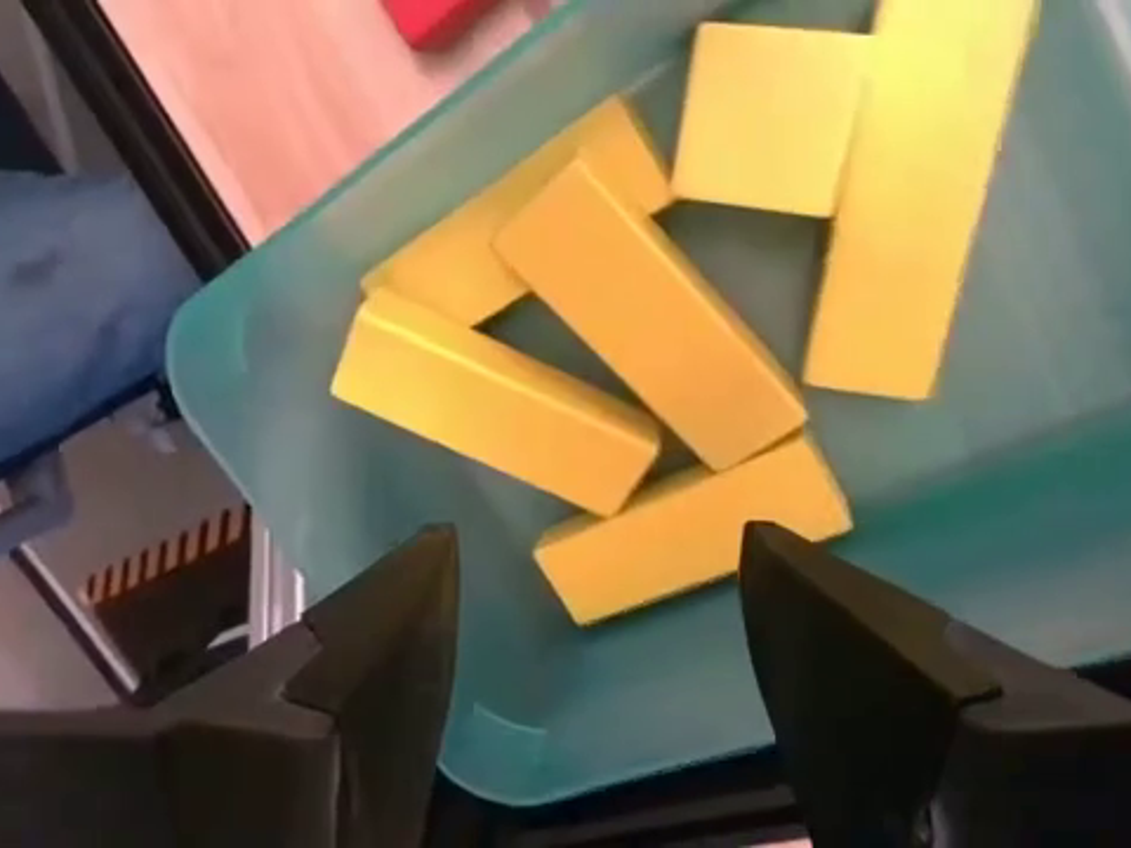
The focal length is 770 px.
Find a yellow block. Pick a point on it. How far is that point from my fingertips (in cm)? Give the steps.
Where the fingertips would meet: pixel (597, 560), depth ≈ 10.9 cm
Yellow block: pixel (948, 43), depth ≈ 13.0 cm
Ahead = object depth - fingertip depth = 13.0 - 10.9 = 2.1 cm
Right of the fingertips ≈ 6.3 cm
Down from the fingertips ≈ -8.5 cm
Distance = √(ahead² + right² + down²) = √(2.1² + 6.3² + (-8.5)²) = 10.8 cm
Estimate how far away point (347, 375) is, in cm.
17.4
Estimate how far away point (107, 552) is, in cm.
168.3
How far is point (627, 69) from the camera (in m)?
0.162
